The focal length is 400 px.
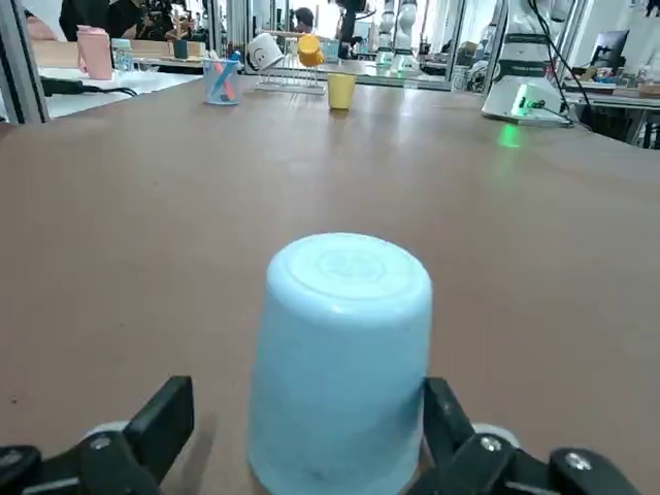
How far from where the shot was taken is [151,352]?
0.210 metres

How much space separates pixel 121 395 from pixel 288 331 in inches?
4.55

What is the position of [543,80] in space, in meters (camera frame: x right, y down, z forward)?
(0.535, -0.434, 0.999)

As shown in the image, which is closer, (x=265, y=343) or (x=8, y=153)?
(x=265, y=343)

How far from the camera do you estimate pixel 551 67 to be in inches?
39.43

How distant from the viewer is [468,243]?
0.356 metres

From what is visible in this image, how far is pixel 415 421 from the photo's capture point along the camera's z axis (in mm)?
139

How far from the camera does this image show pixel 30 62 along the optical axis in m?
0.586

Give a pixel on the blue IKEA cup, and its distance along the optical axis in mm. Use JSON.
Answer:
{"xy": [345, 352], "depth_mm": 113}

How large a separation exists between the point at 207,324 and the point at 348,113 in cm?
81.9

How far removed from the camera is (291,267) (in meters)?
0.123

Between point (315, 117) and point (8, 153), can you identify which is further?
point (315, 117)

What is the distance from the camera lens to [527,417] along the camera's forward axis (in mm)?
189

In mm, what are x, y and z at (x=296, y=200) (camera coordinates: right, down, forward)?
(-37, -56, 424)

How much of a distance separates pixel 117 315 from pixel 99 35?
4.785ft

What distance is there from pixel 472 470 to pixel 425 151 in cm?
63.5

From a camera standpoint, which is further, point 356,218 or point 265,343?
point 356,218

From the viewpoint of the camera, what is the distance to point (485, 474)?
82 mm
